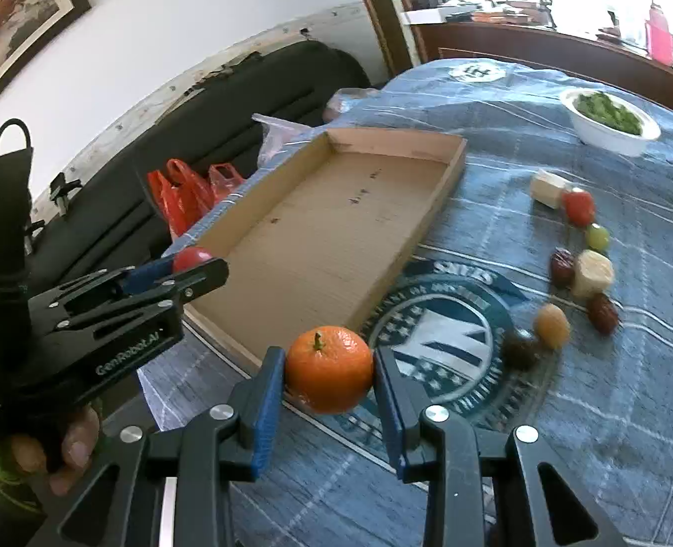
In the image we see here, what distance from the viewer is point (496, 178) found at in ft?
0.908

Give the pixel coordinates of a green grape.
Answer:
[597,237]

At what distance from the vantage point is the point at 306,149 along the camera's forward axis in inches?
14.89

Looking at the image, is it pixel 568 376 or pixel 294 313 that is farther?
pixel 294 313

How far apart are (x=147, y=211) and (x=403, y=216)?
3.476ft

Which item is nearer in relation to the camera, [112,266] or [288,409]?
[288,409]

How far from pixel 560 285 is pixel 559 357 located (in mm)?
56

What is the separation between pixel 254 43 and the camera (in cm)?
106.4

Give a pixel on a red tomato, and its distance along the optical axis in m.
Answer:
(578, 207), 0.197 m

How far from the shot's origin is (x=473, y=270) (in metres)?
0.220

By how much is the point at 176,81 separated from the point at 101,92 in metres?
0.347

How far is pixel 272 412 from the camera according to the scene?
0.272 ft

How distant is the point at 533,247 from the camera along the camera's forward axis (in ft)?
0.698

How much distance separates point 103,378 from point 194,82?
4.560 ft

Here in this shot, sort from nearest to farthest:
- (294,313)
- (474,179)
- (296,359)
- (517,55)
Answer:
1. (296,359)
2. (294,313)
3. (474,179)
4. (517,55)

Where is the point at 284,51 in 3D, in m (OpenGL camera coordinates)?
(-0.209, 0.940, -1.037)

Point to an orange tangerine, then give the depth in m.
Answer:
(328, 368), 0.100 m

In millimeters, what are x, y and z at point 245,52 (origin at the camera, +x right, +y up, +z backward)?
(-398, 994, -1069)

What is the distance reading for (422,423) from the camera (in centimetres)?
7.2

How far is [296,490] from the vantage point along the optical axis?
14.8cm
